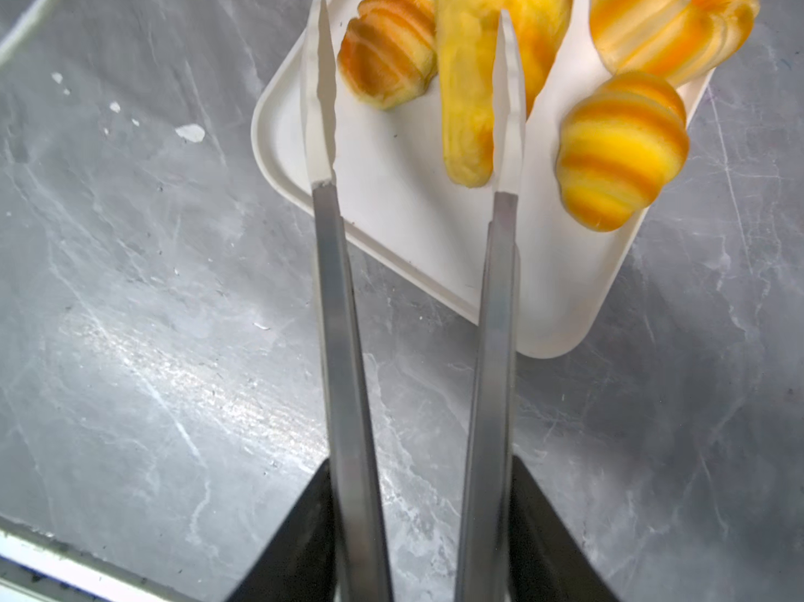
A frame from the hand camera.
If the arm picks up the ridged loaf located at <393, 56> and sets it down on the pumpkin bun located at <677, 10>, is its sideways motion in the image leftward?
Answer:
no
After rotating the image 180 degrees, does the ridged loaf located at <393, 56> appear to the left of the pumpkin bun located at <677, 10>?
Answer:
no
